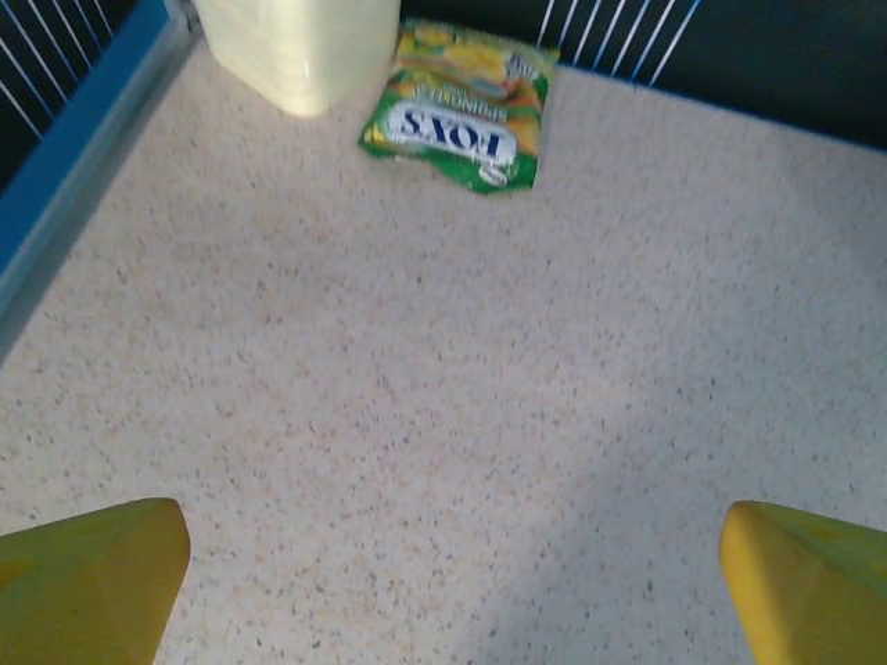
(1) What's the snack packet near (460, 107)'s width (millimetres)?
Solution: 121
